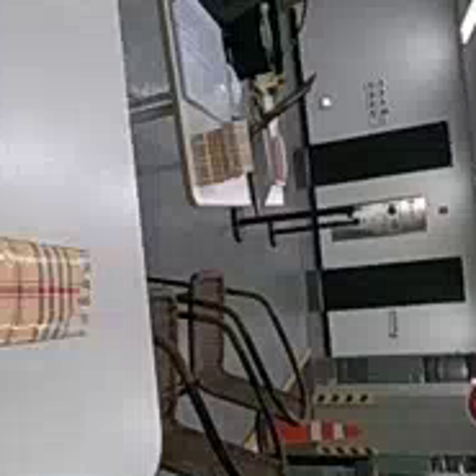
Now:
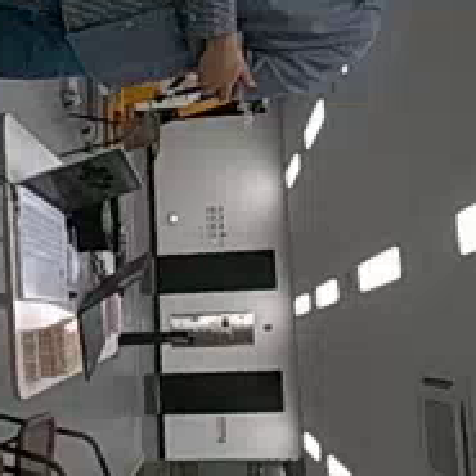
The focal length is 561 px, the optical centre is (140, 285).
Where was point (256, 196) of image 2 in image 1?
[423, 62]
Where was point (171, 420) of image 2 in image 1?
[336, 317]
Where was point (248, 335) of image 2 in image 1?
[419, 221]
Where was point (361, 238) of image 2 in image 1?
out of view
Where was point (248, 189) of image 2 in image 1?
[413, 55]
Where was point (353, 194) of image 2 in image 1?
out of view
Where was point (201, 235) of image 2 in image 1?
[360, 116]
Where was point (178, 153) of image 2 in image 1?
[330, 23]
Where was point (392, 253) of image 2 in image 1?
out of view
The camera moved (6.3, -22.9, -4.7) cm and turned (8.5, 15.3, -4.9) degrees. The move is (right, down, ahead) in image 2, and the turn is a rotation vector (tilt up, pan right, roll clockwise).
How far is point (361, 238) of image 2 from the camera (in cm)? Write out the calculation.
Match in image 1: out of view, so can't triangulate
Estimated depth ≈ 576.9 cm
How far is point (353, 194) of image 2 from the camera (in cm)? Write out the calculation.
Match in image 1: out of view, so can't triangulate
Estimated depth ≈ 599.0 cm
